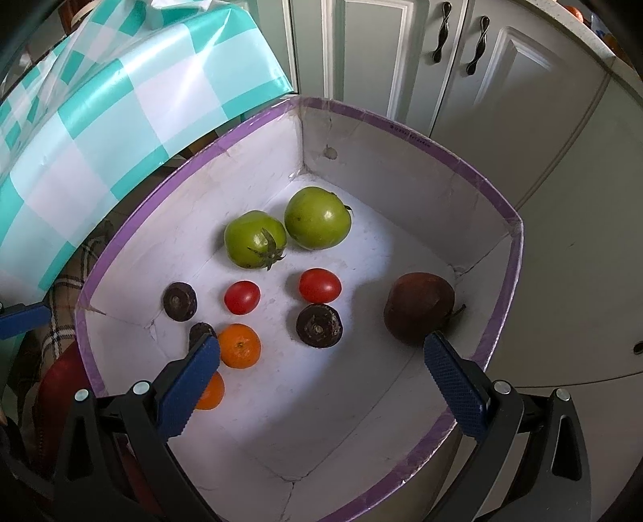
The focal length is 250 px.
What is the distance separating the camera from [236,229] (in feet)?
0.669

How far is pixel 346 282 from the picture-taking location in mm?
238

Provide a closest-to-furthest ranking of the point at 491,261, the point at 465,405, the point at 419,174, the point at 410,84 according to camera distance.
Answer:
the point at 465,405
the point at 491,261
the point at 419,174
the point at 410,84

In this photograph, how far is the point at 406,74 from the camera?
0.309 m

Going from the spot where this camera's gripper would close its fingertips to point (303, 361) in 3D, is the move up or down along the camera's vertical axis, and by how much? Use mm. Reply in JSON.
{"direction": "down", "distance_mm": 49}

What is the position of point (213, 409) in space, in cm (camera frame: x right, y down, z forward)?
(-10.3, 13.5, 18.9)

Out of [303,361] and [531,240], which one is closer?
[303,361]

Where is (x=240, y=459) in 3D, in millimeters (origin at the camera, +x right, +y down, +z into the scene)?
(-72, 168, 158)

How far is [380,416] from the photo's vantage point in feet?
0.563

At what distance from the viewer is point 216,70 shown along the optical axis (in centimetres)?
12.6

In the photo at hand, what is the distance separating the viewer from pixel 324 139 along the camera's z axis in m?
0.233

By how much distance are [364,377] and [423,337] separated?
0.065m

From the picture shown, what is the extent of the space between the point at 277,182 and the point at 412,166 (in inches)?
5.83

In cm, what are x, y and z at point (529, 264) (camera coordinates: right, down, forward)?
(38.9, -0.4, 34.7)

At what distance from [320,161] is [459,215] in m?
0.162

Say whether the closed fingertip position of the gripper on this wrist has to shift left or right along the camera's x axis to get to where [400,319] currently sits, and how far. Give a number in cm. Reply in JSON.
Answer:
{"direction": "right", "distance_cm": 6.0}

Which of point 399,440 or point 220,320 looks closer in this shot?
point 399,440

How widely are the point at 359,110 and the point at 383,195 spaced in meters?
0.092

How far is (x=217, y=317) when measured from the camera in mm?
224

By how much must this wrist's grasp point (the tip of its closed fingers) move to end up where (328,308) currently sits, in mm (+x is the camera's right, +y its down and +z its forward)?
(4, -2, 73)

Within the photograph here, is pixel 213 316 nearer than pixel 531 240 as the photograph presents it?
Yes

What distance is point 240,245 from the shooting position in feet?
0.662

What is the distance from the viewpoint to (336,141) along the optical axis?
22.6cm

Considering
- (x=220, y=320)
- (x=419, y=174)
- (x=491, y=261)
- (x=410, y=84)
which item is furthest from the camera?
(x=410, y=84)

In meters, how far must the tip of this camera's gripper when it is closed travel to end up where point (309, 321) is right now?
0.076

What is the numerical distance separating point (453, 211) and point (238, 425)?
0.898 feet

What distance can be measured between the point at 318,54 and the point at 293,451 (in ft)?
1.861
